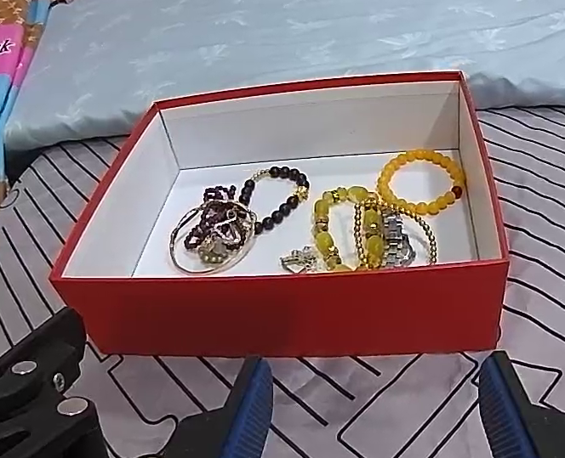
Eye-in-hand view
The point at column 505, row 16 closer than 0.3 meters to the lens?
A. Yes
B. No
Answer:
B
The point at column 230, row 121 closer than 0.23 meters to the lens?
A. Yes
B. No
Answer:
B
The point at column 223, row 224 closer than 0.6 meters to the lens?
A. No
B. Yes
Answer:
B
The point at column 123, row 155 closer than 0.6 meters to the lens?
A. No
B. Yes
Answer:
B
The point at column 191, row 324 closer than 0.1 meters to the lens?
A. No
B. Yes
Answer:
A
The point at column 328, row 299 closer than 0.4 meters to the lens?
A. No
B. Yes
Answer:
B
